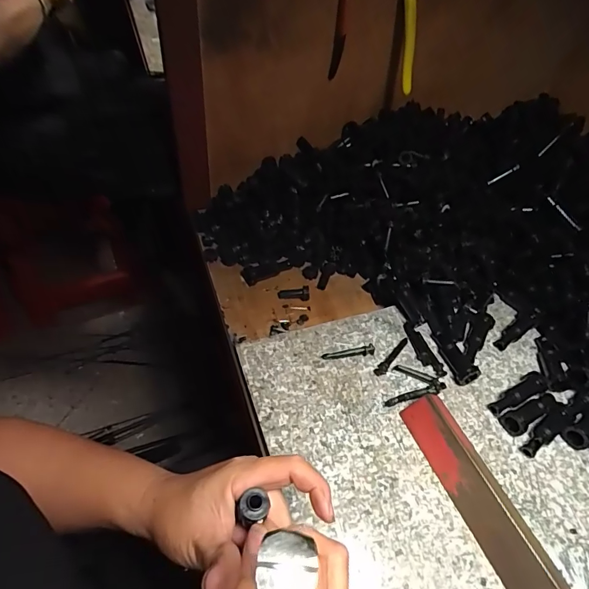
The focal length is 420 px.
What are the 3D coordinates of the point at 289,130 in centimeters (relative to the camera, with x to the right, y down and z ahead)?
(-0.8, -24.6, 63.4)

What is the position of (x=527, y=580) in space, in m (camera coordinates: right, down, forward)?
(0.180, 0.220, 0.326)

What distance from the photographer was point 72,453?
33.7 centimetres

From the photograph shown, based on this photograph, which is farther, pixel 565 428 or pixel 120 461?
pixel 565 428

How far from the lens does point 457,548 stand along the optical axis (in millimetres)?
354

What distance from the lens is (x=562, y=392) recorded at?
0.460m

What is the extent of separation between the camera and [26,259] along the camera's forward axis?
1.338 m

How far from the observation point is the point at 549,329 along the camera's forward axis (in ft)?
1.669

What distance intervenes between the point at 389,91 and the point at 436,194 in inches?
6.81

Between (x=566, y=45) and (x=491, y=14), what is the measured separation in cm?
15.8

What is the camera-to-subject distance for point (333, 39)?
1.594 ft

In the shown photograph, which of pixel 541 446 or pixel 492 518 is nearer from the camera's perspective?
pixel 492 518

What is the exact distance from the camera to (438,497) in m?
0.379

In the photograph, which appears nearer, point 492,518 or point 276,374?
point 492,518

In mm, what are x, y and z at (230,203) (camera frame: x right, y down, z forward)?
(-94, -132, 616)

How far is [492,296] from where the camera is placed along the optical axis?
516 millimetres

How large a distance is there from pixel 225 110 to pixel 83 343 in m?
1.086

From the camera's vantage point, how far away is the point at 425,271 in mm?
519

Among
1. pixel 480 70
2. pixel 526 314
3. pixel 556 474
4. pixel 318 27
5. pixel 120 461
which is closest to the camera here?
pixel 120 461

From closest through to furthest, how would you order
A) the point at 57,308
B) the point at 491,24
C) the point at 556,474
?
the point at 556,474 < the point at 491,24 < the point at 57,308

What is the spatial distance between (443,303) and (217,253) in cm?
30.3

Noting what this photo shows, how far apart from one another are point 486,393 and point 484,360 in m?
0.043

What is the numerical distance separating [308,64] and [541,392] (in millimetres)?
457
